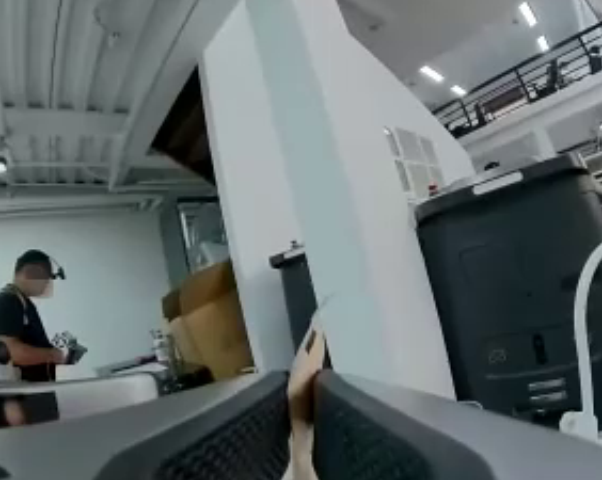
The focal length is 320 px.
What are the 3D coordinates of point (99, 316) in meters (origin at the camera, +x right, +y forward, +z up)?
(-2.352, 3.397, -0.920)

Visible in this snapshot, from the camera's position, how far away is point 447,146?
3380 millimetres

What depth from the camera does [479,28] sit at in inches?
181.75

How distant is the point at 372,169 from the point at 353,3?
6.004m

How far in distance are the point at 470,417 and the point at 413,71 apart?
22.776 ft

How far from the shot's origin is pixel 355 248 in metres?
0.741

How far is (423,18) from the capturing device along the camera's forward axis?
16.888 feet

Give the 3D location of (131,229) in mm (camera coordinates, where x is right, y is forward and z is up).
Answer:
(-2165, 3849, 120)

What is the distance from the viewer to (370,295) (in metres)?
0.722

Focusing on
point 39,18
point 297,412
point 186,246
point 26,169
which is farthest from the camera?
point 26,169

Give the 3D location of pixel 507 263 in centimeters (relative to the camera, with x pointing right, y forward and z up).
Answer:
(54.3, 76.8, -6.7)

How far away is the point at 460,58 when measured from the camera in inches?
212.83

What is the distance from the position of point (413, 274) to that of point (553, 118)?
538.4cm

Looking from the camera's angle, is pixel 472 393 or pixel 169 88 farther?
pixel 169 88

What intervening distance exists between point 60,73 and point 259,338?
91.45 inches

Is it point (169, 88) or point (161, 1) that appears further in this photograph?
point (169, 88)

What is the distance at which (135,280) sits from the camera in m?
3.729

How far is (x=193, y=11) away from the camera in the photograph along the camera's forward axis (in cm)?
144.1

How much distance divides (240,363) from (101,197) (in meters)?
2.901

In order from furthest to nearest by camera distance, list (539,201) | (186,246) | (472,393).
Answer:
(186,246) → (472,393) → (539,201)

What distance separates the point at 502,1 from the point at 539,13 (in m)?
0.742

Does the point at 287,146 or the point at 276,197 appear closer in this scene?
the point at 287,146

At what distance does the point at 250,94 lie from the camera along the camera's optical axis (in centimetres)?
181.0
